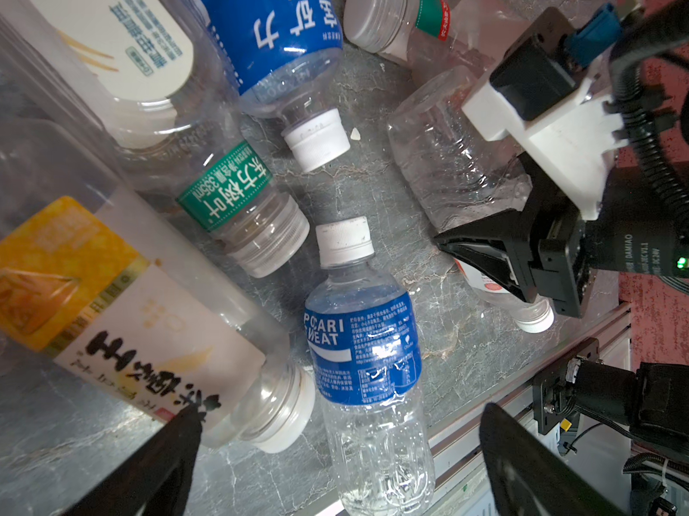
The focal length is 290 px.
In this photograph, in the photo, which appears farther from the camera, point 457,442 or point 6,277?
point 457,442

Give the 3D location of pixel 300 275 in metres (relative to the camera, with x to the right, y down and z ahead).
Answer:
(-0.029, 0.011, 0.190)

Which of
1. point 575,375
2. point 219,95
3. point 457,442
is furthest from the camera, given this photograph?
point 575,375

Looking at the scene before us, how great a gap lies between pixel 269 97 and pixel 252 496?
0.207m

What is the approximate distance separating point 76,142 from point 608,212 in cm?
24.1

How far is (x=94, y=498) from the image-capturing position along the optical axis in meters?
0.060

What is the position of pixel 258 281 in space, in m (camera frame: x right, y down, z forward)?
(-0.052, 0.013, 0.174)

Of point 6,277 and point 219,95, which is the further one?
point 219,95

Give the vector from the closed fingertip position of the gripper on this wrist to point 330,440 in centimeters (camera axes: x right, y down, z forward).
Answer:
(-0.6, 4.9, 7.5)

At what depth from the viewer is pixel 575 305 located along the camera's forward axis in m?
0.175

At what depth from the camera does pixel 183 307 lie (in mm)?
101

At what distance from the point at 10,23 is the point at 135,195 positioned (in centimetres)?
5.1

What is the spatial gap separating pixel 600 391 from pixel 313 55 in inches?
18.72

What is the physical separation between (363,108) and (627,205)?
0.166 m

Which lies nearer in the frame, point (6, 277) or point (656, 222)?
point (6, 277)

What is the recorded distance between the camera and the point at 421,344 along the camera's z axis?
0.838ft

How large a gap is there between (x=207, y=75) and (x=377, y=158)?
0.140m

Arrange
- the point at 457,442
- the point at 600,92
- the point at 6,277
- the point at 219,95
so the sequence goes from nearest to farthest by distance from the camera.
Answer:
1. the point at 6,277
2. the point at 219,95
3. the point at 600,92
4. the point at 457,442

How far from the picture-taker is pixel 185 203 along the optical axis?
121mm

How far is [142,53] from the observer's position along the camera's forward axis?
0.091m

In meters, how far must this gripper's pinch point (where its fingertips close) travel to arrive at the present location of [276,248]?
0.072

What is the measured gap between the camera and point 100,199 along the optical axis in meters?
0.092

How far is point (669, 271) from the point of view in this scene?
0.496 ft

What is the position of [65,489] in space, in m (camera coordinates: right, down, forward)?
(-0.123, 0.096, 0.127)

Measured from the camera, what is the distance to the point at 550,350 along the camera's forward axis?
15.55 inches

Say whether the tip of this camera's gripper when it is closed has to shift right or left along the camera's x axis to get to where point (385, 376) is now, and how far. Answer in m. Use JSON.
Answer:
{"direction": "right", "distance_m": 0.023}

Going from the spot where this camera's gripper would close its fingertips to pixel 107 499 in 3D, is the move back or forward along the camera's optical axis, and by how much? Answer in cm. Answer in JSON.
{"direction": "back", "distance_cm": 3.4}
